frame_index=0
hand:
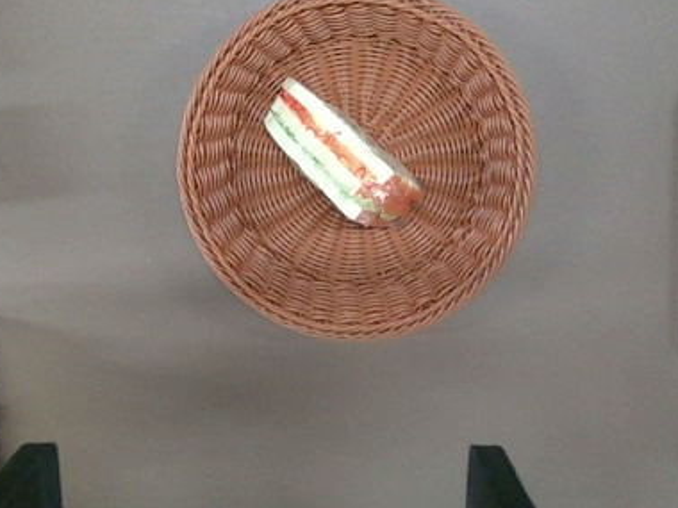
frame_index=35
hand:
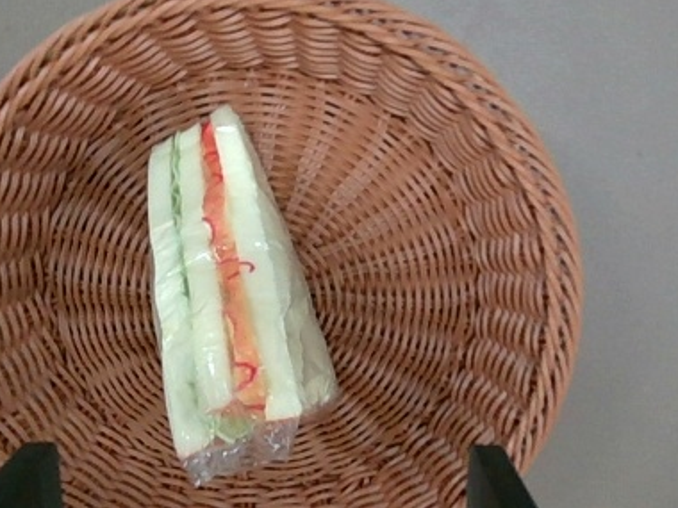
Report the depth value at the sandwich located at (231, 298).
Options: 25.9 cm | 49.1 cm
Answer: 25.9 cm
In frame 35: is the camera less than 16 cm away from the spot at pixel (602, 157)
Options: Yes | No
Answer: No
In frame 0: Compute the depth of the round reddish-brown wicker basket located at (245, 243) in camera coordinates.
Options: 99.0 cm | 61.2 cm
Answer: 61.2 cm
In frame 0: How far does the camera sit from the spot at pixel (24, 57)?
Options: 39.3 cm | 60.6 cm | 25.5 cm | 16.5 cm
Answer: 60.6 cm
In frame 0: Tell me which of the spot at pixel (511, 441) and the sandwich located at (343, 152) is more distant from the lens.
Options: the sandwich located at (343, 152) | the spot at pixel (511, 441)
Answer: the spot at pixel (511, 441)
